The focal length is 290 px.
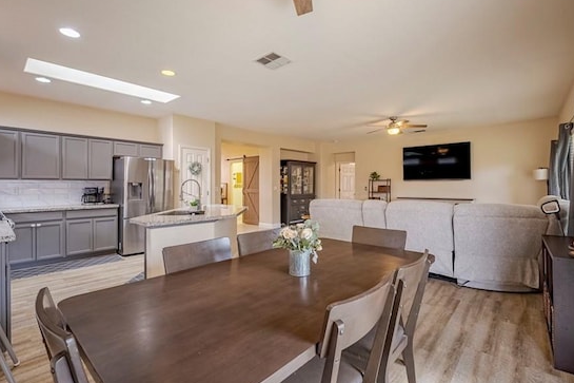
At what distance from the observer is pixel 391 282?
3.67 feet

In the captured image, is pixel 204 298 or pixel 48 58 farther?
pixel 48 58

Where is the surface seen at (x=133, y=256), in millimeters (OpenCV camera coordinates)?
(-2711, 1150, 5069)

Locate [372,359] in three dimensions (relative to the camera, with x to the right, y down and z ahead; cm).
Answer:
(35, 68, 115)

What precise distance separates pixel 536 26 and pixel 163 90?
4.40 metres

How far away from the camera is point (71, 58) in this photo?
10.5 ft

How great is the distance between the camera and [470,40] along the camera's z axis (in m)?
2.77

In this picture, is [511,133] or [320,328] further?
[511,133]

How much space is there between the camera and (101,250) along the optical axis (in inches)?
197

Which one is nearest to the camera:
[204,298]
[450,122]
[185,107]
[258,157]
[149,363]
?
[149,363]

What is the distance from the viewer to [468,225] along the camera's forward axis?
336cm

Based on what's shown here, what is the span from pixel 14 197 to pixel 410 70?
6.16m

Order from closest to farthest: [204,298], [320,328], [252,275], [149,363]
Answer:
[149,363], [320,328], [204,298], [252,275]

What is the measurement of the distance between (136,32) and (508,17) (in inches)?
129

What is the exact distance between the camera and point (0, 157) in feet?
14.0

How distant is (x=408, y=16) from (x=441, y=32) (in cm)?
47

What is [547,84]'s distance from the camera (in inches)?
159

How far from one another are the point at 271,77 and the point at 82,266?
3.99 meters

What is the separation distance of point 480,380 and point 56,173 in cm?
597

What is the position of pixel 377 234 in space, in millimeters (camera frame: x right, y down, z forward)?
(778, 370, 2441)

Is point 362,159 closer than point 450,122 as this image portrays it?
No

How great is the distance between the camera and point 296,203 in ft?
29.5

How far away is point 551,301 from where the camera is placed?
2129mm
